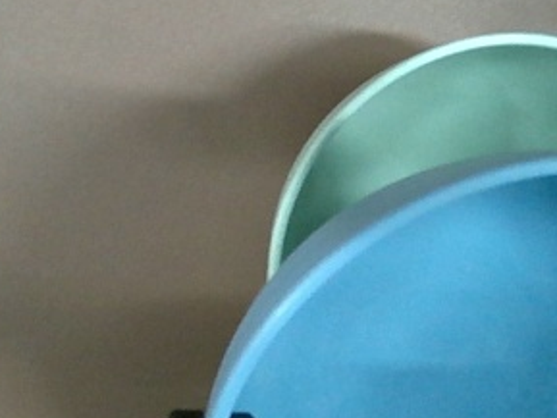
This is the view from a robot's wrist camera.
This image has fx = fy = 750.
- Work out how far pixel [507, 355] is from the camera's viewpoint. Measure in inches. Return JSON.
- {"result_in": 7.3}
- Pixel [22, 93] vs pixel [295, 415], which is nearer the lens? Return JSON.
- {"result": "pixel [295, 415]"}
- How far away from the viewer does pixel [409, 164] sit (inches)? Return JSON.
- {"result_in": 9.7}
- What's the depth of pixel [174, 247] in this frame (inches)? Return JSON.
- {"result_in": 10.0}
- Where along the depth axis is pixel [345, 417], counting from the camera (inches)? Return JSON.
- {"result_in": 7.3}
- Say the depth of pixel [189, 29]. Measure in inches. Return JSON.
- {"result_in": 9.3}
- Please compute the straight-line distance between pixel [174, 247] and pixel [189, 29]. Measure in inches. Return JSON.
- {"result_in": 2.9}
